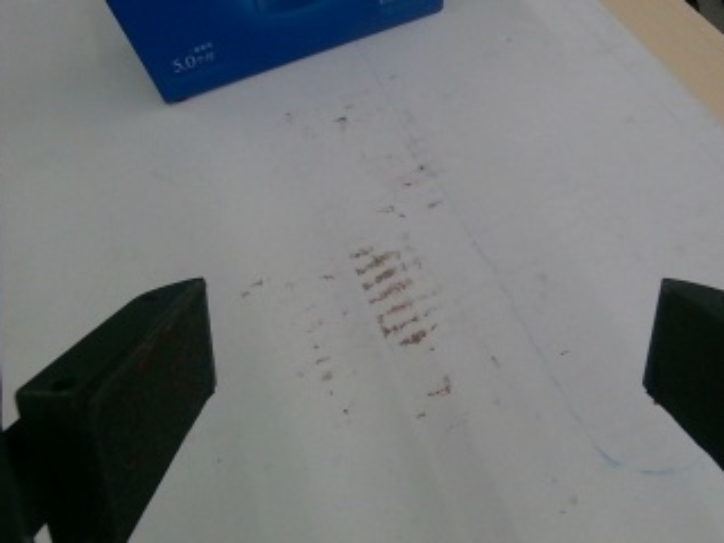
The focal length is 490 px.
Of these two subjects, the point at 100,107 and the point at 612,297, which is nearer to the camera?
the point at 612,297

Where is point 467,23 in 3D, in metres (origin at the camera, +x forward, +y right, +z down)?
(0.406, 0.088, -0.207)

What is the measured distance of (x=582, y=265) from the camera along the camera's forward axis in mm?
297

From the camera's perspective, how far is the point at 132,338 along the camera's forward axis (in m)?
0.075

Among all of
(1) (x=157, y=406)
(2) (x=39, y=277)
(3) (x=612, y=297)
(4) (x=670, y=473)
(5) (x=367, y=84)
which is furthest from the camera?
(5) (x=367, y=84)

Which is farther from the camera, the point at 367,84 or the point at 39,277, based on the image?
the point at 367,84

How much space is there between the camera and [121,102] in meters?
0.401

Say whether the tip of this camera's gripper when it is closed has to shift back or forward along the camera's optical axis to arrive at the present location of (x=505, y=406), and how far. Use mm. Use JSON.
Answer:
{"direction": "forward", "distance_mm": 151}

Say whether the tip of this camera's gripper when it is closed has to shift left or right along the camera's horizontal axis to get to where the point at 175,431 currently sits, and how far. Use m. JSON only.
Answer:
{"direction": "left", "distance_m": 0.044}

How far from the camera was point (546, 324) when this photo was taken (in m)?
0.282

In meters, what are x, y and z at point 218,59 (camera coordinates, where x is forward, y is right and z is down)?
(0.377, -0.109, -0.161)

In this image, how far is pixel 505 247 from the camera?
0.307 m

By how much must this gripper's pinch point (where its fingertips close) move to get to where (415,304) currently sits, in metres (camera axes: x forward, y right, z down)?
(0.184, 0.019, 0.011)

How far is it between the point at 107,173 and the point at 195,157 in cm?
6.6

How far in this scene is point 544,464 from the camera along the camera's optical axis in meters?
0.248

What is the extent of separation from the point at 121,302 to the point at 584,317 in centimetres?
28.5

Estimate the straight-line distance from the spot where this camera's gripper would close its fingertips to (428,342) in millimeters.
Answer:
177

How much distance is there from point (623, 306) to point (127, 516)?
28.4cm

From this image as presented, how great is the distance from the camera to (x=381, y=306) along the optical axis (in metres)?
0.297

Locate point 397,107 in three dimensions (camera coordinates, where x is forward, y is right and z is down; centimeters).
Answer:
(37.0, 2.7, -12.4)

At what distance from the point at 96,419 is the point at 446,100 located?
0.354 metres

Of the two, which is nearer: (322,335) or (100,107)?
(322,335)

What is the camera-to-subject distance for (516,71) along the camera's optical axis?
1.234 feet

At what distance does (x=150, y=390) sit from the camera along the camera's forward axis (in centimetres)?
7.5

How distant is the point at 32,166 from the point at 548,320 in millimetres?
386

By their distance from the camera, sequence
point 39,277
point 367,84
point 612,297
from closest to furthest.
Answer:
point 612,297
point 39,277
point 367,84

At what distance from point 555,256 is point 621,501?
0.457 feet
